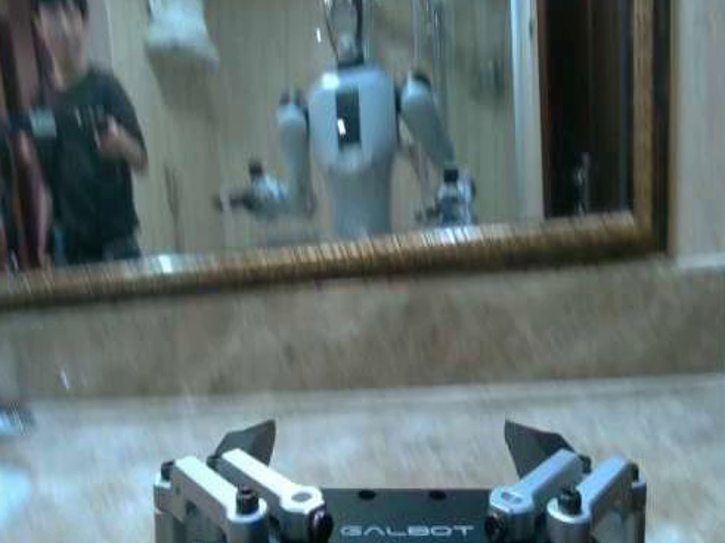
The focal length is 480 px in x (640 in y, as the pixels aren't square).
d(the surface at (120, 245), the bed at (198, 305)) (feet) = Not in the image.
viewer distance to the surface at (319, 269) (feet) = 2.3
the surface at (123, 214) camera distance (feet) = 6.1
